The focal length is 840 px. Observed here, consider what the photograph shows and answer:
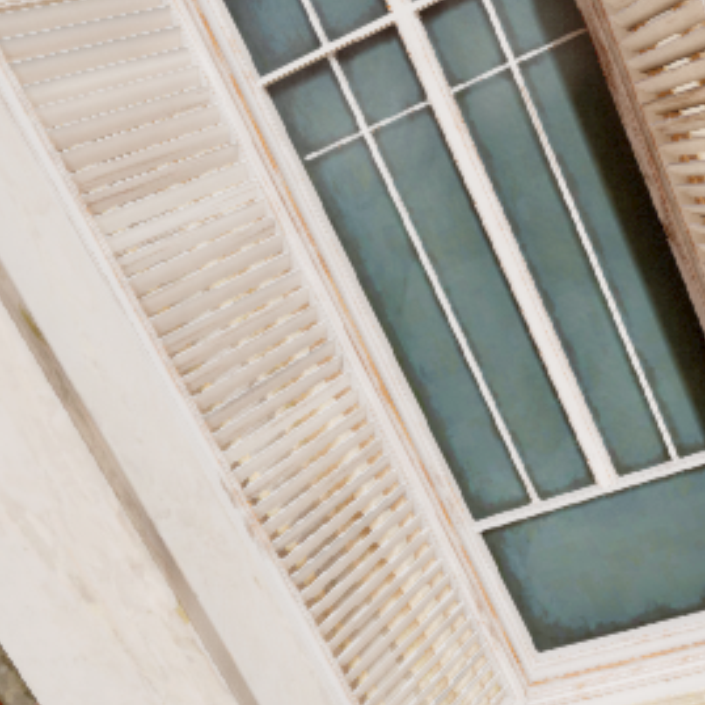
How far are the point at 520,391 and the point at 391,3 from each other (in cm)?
124

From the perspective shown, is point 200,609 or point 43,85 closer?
point 43,85

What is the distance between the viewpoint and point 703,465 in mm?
2561

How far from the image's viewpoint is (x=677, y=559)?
2701 millimetres

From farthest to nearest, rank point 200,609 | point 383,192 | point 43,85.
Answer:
1. point 200,609
2. point 383,192
3. point 43,85

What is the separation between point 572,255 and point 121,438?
1.46 metres

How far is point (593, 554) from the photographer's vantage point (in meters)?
2.80

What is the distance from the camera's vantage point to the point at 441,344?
8.93 feet

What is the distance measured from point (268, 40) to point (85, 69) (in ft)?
1.83

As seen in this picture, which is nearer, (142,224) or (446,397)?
(142,224)

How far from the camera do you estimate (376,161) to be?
2.57m

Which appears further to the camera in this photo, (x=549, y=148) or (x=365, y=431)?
(x=365, y=431)

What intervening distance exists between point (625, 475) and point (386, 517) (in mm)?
787

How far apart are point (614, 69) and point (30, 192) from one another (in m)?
1.65

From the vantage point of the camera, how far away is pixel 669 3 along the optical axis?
175 centimetres

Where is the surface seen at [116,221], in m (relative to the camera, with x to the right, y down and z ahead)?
(-0.58, -0.34, 2.27)

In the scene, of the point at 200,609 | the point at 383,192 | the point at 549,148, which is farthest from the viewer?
the point at 200,609

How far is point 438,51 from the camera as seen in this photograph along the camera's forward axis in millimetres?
2413

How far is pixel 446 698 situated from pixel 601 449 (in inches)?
38.1

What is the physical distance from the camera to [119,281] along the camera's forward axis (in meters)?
2.23

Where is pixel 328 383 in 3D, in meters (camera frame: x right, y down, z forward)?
(-0.05, 0.09, 2.55)

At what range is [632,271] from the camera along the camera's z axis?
2.43m

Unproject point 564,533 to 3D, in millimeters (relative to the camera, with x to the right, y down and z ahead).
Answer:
(738, 617, 2806)
